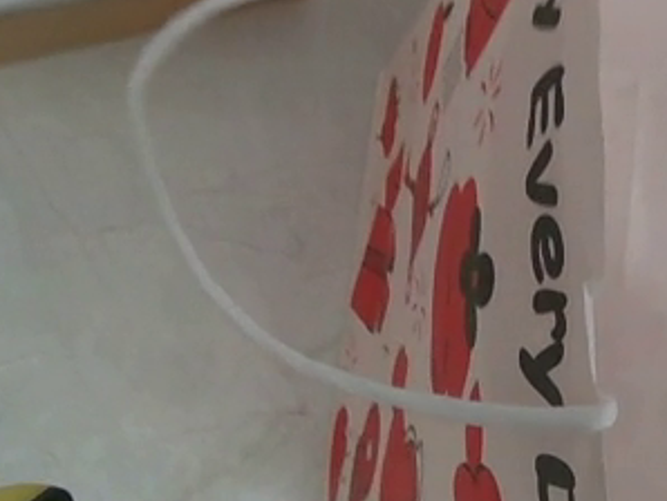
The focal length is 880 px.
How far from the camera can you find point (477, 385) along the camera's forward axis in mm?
189

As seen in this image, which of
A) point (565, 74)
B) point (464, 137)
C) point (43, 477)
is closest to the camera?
point (565, 74)

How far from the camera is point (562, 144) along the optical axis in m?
0.15

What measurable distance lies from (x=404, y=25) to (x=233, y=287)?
149mm

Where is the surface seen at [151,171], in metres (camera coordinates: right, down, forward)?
(-0.076, -0.034, 0.388)

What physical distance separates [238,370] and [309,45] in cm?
15.1

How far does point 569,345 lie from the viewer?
147 millimetres

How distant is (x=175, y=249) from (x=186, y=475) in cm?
9.4

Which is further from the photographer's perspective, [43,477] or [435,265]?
[43,477]

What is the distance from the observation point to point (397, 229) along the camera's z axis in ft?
0.97

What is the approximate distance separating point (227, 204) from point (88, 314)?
72mm

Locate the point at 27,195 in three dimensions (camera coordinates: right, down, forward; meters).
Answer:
(-0.124, -0.023, 0.382)

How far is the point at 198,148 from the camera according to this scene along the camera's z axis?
396 mm

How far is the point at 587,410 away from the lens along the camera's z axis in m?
0.14

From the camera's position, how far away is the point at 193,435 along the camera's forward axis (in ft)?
1.25

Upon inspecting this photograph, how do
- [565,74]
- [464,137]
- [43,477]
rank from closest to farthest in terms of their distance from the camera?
[565,74]
[464,137]
[43,477]

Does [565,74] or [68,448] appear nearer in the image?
[565,74]

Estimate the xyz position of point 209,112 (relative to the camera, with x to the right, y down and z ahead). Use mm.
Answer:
(-54, -62, 399)

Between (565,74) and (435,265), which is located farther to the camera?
(435,265)

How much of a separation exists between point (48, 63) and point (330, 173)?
0.13 meters

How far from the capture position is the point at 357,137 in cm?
40.8

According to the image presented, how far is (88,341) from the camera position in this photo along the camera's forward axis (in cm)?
37.8

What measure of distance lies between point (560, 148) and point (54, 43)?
0.925 ft
